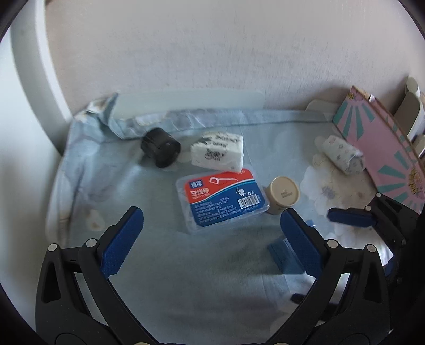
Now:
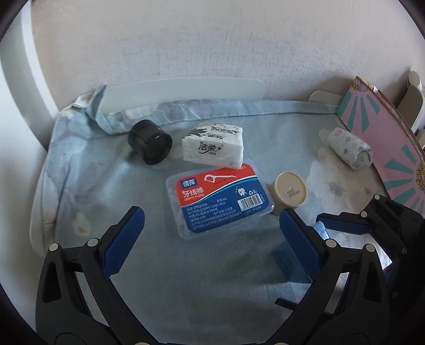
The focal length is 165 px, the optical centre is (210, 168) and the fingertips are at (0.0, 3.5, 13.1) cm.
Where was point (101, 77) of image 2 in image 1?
[113, 85]
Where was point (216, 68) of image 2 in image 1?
[220, 80]
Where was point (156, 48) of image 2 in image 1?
[165, 61]
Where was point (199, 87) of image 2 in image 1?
[205, 97]
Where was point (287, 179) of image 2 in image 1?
[281, 182]
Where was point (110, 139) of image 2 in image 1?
[122, 143]
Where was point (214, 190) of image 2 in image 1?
[218, 190]
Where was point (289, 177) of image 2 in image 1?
[283, 181]
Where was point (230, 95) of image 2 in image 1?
[232, 105]
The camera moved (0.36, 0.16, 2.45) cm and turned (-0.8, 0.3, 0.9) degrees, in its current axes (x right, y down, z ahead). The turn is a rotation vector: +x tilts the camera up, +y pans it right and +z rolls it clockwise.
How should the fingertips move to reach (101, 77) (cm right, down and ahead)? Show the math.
In image 1: (113, 85)
Lens distortion: too large to triangulate
Estimated depth ≈ 15.7 cm
Right of the camera ≈ -14.6 cm
Down from the camera ≈ -12.1 cm
Offset = (right, down, depth) − fingertips = (-14.6, -12.1, 15.7) − (0.0, 3.5, 13.1) = (-14.6, -15.6, 2.6) cm
Is that point where the fingertips would close? no
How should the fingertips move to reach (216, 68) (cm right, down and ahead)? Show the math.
In image 1: (220, 80)
Lens distortion: too large to triangulate
Estimated depth ≈ 19.3 cm
Right of the camera ≈ 0.7 cm
Down from the camera ≈ -13.5 cm
Offset = (right, down, depth) − fingertips = (0.7, -13.5, 19.3) − (0.0, 3.5, 13.1) = (0.7, -17.0, 6.2) cm
Is that point where the fingertips would close? no
